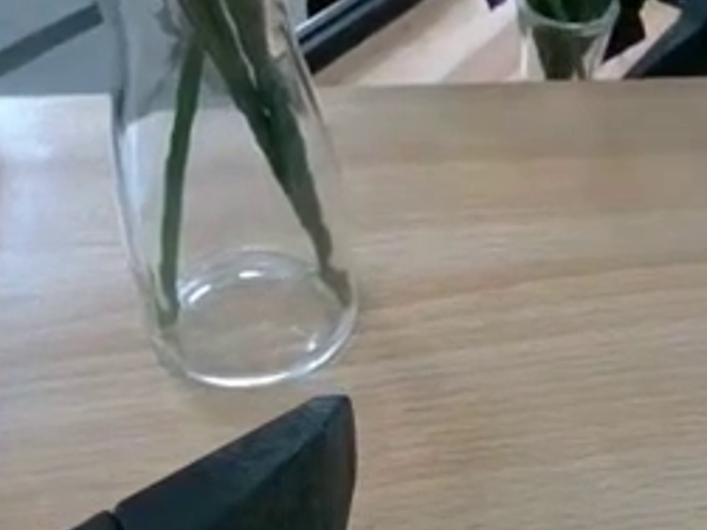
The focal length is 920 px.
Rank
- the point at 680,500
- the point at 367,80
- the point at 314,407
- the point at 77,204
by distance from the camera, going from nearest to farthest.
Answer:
1. the point at 314,407
2. the point at 680,500
3. the point at 77,204
4. the point at 367,80

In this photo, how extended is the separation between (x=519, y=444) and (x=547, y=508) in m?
0.02

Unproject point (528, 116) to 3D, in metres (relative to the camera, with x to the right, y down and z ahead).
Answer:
(0.065, -0.055, 0.335)

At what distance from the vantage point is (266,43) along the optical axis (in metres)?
0.20

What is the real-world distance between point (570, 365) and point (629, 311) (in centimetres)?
3.0

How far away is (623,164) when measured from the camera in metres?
0.32

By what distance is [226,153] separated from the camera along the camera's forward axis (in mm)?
225

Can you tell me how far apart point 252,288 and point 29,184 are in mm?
101

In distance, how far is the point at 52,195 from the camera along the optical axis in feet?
1.02

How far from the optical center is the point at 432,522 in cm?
22.6

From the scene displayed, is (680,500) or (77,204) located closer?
(680,500)

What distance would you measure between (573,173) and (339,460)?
0.23 metres

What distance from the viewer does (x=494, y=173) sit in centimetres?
31.5

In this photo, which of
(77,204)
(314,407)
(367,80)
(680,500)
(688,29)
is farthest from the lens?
(367,80)

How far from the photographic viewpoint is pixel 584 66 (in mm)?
388

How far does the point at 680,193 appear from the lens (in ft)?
1.00

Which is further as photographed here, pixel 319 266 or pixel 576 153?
pixel 576 153

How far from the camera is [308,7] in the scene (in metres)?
0.69

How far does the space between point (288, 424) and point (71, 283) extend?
0.20m

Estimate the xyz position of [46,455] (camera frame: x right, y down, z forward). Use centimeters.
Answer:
(-7.4, 4.7, 24.6)

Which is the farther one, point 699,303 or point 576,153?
point 576,153

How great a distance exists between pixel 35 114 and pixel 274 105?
0.498 feet

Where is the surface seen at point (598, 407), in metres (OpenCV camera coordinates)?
(0.068, 0.040, 0.247)
